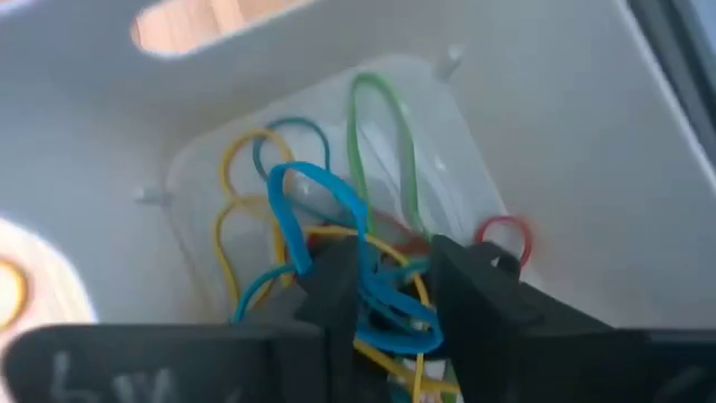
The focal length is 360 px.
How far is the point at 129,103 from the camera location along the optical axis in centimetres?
10.5

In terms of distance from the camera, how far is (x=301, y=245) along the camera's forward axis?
0.431ft

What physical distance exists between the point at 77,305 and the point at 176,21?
0.400 ft

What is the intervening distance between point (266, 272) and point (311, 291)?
77 mm

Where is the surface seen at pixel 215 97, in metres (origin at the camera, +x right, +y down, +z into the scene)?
(-0.049, -0.036, 0.126)

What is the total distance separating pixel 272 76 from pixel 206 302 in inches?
3.54

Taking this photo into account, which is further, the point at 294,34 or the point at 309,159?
the point at 309,159

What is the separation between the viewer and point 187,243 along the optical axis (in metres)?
0.14

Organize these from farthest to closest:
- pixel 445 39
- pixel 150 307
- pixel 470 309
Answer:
pixel 445 39, pixel 150 307, pixel 470 309

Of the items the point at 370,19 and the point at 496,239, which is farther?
the point at 496,239

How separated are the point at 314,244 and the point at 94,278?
69 mm

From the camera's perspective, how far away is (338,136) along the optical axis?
0.15 m

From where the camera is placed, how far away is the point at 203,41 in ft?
0.50

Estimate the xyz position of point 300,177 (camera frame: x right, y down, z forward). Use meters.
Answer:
(-0.023, -0.010, 0.145)

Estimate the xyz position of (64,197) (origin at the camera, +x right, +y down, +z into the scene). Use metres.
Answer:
(-0.077, -0.001, 0.094)

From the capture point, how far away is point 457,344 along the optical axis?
0.09m

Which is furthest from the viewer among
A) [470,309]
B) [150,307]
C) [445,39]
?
[445,39]

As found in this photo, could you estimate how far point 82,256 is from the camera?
0.309 ft

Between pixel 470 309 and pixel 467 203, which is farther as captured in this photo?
pixel 467 203

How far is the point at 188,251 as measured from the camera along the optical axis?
143 mm

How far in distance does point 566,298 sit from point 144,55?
0.511ft

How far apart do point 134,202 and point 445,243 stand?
0.341ft

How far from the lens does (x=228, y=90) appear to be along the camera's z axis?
125 millimetres
